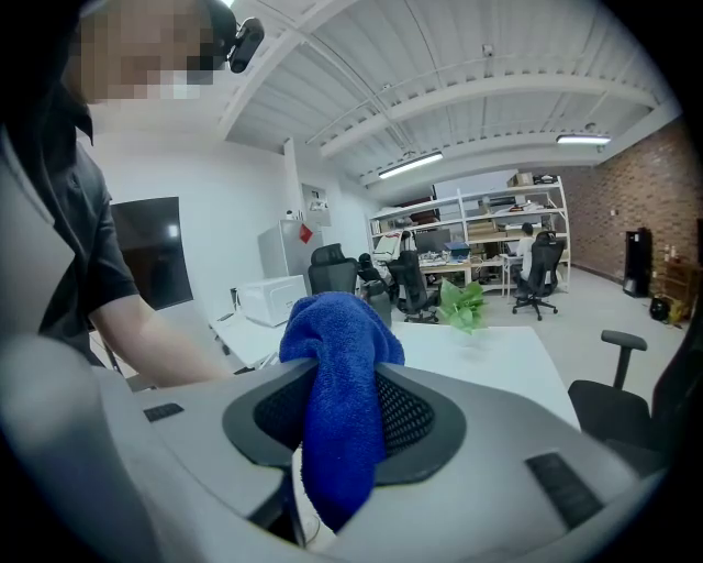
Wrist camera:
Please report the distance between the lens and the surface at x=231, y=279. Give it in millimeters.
roughly 1494 mm
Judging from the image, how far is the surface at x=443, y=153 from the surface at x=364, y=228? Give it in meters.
roughly 2.229 m
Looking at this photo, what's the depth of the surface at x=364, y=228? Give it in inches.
roughly 139.3 in
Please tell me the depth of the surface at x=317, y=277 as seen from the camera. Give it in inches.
roughly 59.9 in
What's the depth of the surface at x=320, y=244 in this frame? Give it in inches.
roughly 67.8 in
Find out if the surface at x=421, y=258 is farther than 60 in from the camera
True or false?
true
